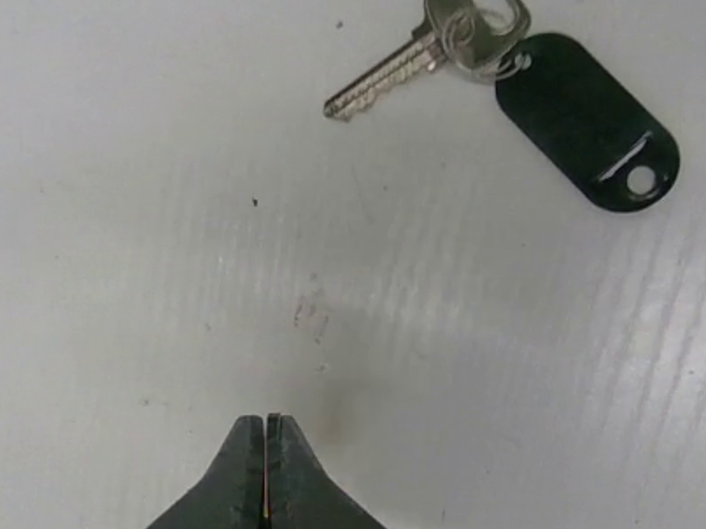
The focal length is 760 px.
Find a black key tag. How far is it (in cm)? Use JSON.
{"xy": [598, 135], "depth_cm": 17.1}
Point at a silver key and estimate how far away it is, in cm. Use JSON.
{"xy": [465, 35], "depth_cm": 18.0}
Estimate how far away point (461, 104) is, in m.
0.183
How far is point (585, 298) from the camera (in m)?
0.177
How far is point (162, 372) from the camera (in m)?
0.213
